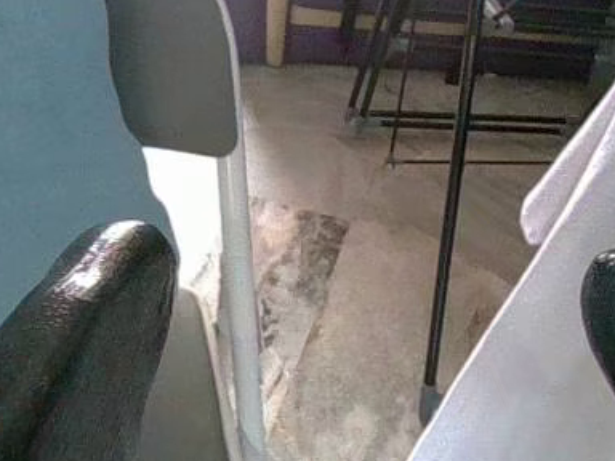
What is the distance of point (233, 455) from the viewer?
0.460 m

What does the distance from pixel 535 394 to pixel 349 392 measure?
0.421 meters

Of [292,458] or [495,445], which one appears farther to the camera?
[292,458]

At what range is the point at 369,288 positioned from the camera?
3.590 ft

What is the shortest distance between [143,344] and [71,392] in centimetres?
2.4

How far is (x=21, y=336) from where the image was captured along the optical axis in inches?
2.72

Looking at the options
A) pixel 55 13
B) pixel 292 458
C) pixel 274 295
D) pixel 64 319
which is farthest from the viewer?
pixel 274 295

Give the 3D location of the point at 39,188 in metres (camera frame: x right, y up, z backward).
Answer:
(-0.151, 0.024, -0.372)

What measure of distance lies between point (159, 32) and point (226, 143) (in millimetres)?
83

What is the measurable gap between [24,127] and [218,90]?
12.4cm

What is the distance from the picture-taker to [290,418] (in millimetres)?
898

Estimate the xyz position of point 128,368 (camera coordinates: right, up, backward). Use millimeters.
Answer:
(-23, -18, -84)

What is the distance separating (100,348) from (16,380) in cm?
1.1

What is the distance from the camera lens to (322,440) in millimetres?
876

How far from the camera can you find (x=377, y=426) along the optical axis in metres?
0.897

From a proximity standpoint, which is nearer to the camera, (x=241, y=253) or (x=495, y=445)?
(x=241, y=253)

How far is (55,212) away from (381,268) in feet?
2.654

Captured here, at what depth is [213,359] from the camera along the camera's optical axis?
0.519 meters

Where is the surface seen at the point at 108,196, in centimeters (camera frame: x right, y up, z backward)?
(-12.1, 2.1, -39.9)

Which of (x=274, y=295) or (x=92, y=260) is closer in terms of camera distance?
(x=92, y=260)

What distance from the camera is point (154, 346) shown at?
9.6 centimetres

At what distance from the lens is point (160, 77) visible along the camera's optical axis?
0.424m

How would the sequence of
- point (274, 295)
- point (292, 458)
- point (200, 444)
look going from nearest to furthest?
1. point (200, 444)
2. point (292, 458)
3. point (274, 295)
